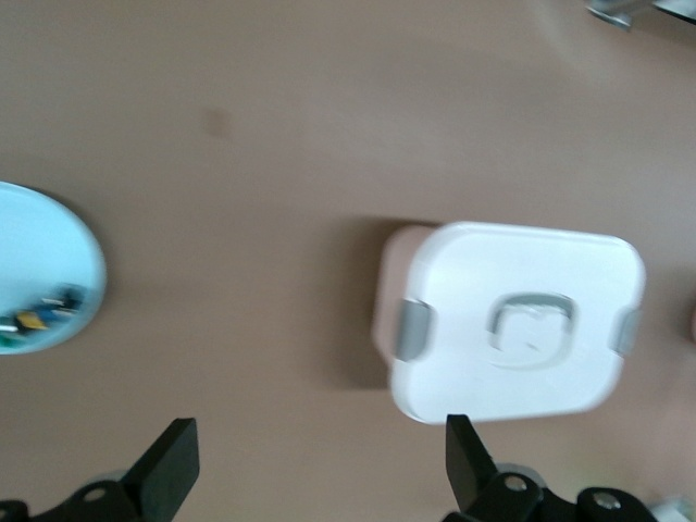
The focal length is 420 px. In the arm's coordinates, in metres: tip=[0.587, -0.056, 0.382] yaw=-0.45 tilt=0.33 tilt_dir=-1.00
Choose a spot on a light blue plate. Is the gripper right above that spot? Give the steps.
Light blue plate: pixel (49, 249)
Going straight down, the gripper lands at: (254, 241)
Offset right in the picture ≈ -0.220 m
Offset up in the picture ≈ 0.009 m
Picture right, in the arm's axes = (cos(yaw), sin(yaw)) = (cos(-0.45), sin(-0.45)) = (0.900, -0.435)
Picture up, in the arm's axes = (-sin(yaw), cos(yaw)) = (0.435, 0.900)
Move = offset right × picture right + offset up × picture up = -0.220 × (0.900, -0.435) + 0.009 × (0.435, 0.900) = (-0.194, 0.104) m
Target = tip + move = (0.587, -0.056) + (-0.194, 0.104) = (0.393, 0.048) m
Length of the move = √((-0.194)² + 0.104²) = 0.220 m
Lined up (within 0.02 m)? 0.220 ≥ 0.02, so no
